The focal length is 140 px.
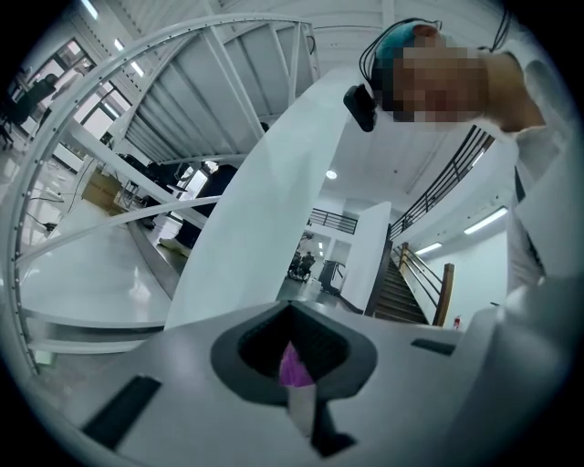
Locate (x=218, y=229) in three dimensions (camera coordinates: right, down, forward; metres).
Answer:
(-0.191, -0.011, 0.342)

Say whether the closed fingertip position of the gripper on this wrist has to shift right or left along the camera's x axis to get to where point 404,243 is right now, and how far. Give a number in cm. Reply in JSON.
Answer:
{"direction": "right", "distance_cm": 359.5}

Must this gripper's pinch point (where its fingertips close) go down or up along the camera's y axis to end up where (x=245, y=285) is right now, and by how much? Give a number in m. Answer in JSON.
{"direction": "down", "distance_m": 0.060}

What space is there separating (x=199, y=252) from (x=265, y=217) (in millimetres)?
208

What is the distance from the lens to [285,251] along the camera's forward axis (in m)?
0.416

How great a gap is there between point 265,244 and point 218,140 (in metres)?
0.714

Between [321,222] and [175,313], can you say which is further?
[321,222]

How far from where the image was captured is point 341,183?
6.118 m

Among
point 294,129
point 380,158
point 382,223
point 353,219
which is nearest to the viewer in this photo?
point 294,129

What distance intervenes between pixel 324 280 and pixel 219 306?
12.668 ft

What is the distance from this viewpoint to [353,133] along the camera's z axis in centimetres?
401.7

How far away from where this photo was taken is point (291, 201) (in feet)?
1.137

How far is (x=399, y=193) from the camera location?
518.6 centimetres

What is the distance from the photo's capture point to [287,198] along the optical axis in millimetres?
329

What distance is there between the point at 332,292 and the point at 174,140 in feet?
13.921

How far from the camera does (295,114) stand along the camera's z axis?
0.470 meters

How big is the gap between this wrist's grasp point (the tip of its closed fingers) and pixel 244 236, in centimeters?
24.2

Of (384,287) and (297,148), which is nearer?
(297,148)

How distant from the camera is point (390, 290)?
93.79 inches

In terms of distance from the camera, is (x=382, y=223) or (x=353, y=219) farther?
(x=353, y=219)

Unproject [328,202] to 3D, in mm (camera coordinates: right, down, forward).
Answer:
(1804, -1463, 6392)

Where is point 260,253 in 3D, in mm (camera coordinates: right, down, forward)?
(-65, 43, 295)

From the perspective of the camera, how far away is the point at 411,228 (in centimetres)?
327.2

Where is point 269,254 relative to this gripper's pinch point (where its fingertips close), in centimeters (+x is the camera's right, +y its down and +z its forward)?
(-5.8, -0.2, 21.4)

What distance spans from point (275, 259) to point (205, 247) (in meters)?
0.190

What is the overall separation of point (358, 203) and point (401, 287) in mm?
4469

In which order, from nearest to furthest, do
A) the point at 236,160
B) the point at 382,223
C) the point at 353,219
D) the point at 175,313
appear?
1. the point at 175,313
2. the point at 236,160
3. the point at 382,223
4. the point at 353,219
